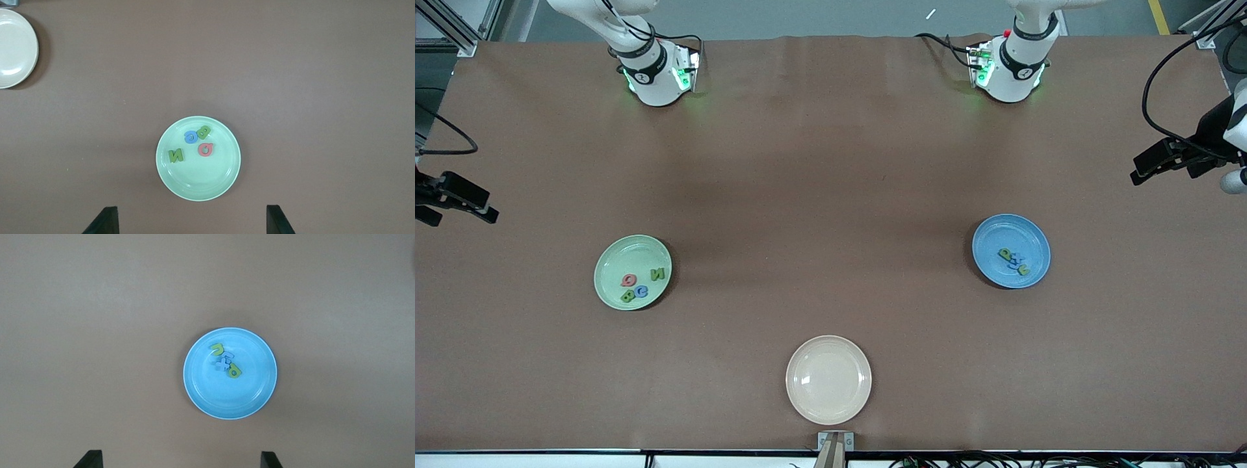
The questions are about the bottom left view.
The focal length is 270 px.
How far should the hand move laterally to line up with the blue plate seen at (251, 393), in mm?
right: 128
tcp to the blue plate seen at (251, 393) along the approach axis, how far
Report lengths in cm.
42.7
